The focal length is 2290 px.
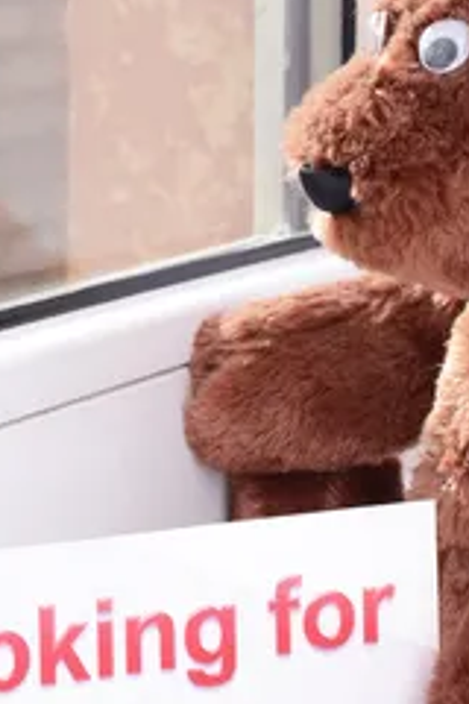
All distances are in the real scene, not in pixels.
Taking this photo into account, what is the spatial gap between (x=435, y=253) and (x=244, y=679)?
0.61 feet

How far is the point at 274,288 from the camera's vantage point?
1.11 metres

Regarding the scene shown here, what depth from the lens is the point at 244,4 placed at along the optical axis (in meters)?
1.19

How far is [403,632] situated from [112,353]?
0.19 m

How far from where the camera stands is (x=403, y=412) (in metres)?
1.02

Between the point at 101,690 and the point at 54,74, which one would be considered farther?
the point at 54,74

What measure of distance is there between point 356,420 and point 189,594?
0.15 meters

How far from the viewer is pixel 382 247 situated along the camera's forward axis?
35.6 inches

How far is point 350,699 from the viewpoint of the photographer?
3.04 ft

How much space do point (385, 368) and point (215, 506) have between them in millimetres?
121

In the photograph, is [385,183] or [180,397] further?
[180,397]

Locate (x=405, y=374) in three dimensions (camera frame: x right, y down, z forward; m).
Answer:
(0.08, 0.01, 1.02)

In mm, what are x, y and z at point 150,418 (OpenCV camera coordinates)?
(-38, 30, 1041)

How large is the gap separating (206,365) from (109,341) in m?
0.05

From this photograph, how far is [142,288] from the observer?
109 centimetres

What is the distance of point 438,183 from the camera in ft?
2.91

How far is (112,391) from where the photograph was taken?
1.02 meters

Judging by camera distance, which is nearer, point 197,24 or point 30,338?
point 30,338

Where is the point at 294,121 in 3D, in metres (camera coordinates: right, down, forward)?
(0.02, -0.09, 0.93)

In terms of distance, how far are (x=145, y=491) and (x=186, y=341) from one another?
72mm

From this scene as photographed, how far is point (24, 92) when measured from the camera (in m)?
1.07
